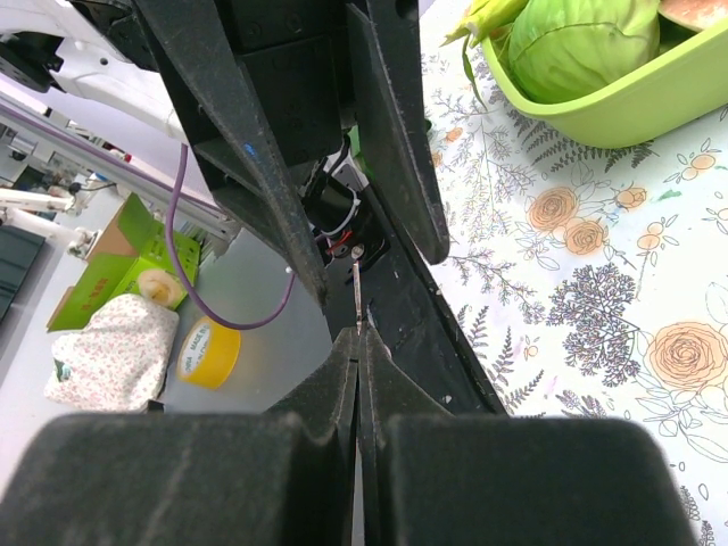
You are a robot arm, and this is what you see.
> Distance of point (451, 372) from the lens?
It's roughly 0.354 metres from the lens.
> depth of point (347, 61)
Maybe 0.168 metres.
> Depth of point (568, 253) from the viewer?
Its depth is about 0.323 metres.
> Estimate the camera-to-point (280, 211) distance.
The depth is 0.132 metres.
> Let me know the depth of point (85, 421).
It's 0.034 metres away.
